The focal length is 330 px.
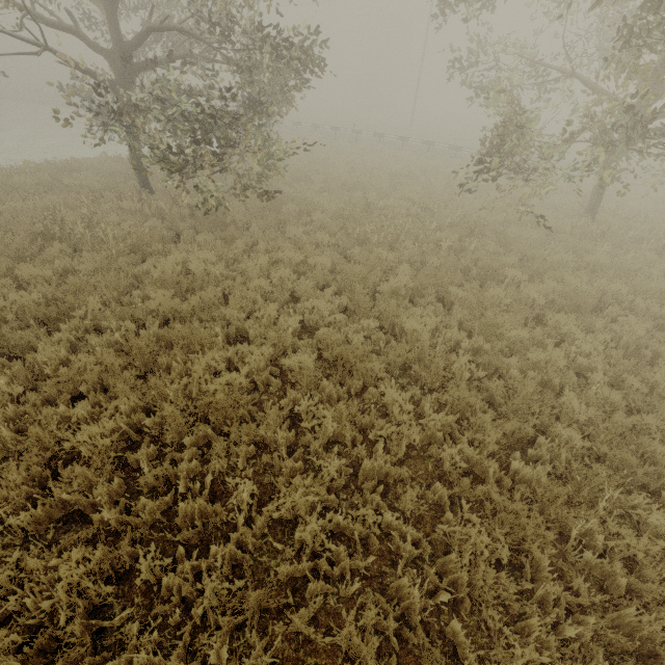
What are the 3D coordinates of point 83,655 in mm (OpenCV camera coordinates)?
(-1988, 2577, 2656)

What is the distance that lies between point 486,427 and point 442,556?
1.72 metres

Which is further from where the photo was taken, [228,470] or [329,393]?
[329,393]

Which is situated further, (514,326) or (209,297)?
(209,297)

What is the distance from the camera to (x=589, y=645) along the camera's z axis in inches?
114

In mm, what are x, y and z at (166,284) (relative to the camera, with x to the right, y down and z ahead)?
(-3357, -979, 6734)

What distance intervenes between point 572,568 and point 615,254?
1023 cm

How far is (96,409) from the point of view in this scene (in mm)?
4555

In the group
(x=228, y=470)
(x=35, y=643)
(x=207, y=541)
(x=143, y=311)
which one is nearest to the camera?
(x=35, y=643)

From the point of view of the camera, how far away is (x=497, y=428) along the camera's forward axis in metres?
4.51

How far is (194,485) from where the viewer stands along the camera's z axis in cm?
379

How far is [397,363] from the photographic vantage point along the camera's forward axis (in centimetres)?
543

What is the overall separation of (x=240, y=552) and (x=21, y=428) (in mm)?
3434

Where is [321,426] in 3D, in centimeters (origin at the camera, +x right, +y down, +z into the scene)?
(-14, 123, 434)

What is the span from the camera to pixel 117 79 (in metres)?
9.94

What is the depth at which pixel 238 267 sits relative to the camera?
802 cm

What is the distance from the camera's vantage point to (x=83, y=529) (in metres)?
3.56

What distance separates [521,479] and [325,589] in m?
2.67

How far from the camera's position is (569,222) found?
11.8 metres

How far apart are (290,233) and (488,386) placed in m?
6.76

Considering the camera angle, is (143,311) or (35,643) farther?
(143,311)

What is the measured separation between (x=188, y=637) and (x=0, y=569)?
5.67 ft

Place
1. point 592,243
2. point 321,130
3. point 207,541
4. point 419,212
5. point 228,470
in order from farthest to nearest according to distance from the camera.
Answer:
point 321,130 → point 419,212 → point 592,243 → point 228,470 → point 207,541
